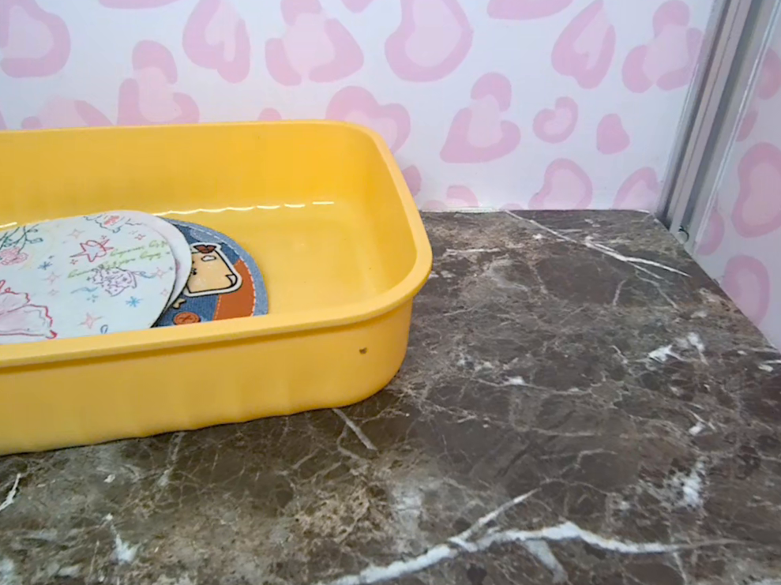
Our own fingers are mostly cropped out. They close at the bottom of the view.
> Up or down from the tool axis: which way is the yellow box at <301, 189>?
In the tool frame, the vertical direction toward the yellow box at <301, 189> is down.
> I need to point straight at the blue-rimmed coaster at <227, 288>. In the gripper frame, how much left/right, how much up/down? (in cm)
You'd move 12.3 centimetres to the left and 7.0 centimetres down.
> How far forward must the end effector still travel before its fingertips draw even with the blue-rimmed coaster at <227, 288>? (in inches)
9.1 inches forward.
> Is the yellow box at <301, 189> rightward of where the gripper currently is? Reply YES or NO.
NO.
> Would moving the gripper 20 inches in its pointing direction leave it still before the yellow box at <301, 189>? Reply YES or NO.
NO.
